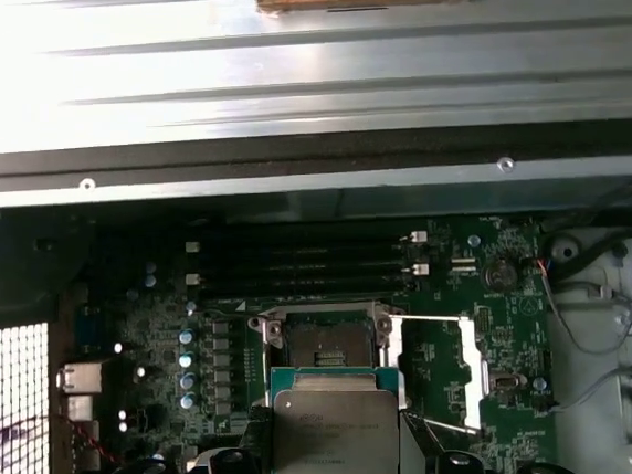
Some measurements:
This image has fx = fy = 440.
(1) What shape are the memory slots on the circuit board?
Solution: Long and narrow
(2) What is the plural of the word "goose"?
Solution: The plural of "goose" is "geese".
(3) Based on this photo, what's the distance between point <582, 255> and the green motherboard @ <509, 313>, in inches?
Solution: 2.7
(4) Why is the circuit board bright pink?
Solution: The circuit board is actually green, not pink.
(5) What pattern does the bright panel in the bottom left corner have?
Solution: A grid
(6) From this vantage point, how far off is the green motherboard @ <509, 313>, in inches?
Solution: 11.2
